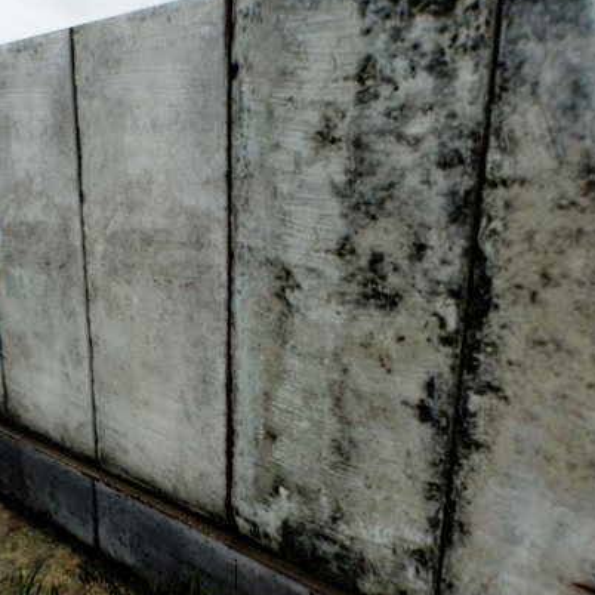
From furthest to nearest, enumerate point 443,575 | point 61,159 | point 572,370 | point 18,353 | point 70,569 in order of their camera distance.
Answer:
1. point 18,353
2. point 70,569
3. point 61,159
4. point 443,575
5. point 572,370

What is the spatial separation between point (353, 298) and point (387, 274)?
20cm

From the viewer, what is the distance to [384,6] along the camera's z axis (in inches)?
75.0

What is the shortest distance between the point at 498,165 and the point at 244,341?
1.49 m

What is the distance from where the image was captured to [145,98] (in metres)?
2.65

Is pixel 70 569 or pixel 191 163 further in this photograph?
pixel 70 569

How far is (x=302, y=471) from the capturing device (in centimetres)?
249

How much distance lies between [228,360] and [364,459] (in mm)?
901

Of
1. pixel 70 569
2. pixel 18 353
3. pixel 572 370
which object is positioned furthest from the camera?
pixel 18 353

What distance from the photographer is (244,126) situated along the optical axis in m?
2.34

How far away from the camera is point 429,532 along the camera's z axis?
7.10 ft

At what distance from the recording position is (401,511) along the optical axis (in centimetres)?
222

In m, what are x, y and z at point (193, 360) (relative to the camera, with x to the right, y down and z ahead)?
(-0.61, 0.37, 2.78)

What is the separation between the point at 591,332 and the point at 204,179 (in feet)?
6.24

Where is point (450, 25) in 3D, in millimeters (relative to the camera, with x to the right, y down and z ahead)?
(578, -1023, 1790)

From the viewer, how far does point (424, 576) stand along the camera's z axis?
7.27ft

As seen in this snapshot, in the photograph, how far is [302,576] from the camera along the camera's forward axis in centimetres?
258

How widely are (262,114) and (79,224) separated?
159 cm

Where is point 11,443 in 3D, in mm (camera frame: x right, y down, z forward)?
(-2430, 1238, 4008)

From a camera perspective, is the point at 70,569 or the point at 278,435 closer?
the point at 278,435

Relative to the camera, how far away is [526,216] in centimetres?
176

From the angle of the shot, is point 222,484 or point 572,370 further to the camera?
point 222,484

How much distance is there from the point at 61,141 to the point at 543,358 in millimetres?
3057
